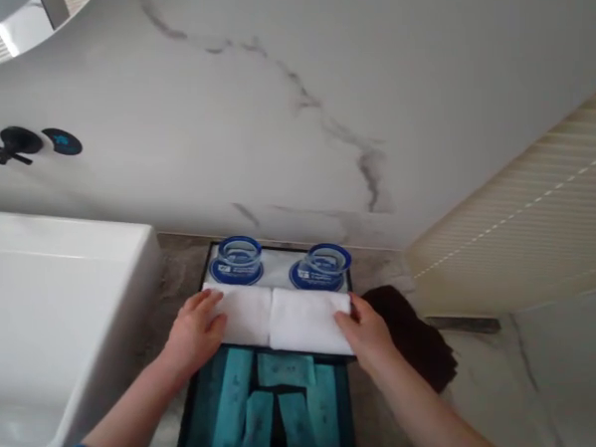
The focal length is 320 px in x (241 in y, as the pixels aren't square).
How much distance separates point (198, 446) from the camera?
401mm

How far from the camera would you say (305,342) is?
0.442 metres

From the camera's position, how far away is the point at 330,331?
451 mm

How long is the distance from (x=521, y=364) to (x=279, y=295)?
1.580 meters

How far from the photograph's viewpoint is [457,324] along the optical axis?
1604 millimetres

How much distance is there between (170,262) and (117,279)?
0.476 feet

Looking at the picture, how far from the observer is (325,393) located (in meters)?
0.494

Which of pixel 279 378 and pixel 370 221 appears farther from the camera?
pixel 370 221

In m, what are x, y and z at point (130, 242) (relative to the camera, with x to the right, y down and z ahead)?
(-0.284, 0.043, 0.495)

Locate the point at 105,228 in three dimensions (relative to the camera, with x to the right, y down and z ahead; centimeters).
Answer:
(-32.6, 1.1, 48.8)

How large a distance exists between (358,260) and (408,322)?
0.674 ft

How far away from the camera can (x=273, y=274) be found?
0.571m

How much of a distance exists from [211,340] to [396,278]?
1.572ft

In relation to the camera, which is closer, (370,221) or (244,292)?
(244,292)

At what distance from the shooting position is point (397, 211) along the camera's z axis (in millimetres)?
643

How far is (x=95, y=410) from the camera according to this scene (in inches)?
12.40

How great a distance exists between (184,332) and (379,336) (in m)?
0.244

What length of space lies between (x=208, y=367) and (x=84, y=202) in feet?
1.436

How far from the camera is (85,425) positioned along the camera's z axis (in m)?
0.296

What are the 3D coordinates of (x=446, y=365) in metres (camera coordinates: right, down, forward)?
(0.241, 0.315, 0.570)
